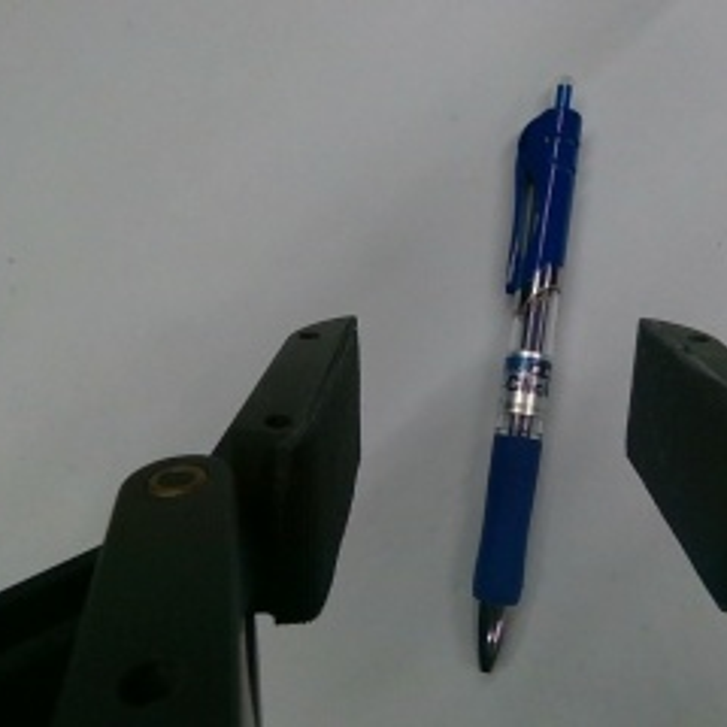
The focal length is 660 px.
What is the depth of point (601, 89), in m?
0.181
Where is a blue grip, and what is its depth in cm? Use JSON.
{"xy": [513, 458], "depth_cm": 15.5}
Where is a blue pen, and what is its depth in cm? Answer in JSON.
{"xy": [549, 134], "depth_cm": 16.9}
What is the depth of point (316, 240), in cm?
17.9
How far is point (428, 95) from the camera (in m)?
0.184
